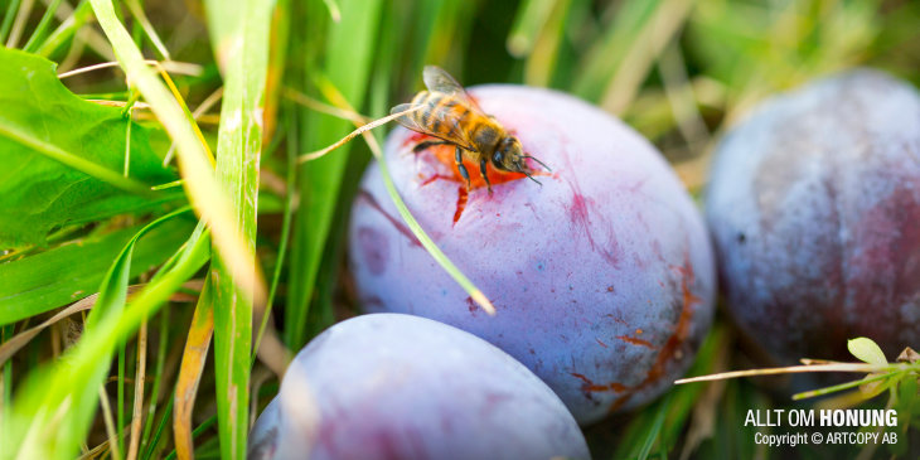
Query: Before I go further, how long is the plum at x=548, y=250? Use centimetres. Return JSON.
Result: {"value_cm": 3.8}
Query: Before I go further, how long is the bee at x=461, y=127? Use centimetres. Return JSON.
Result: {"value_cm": 1.5}
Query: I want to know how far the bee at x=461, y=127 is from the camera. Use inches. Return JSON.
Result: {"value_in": 3.1}
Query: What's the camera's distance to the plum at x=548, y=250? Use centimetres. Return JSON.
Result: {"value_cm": 7.9}
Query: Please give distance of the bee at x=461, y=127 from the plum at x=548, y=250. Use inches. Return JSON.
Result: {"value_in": 0.6}
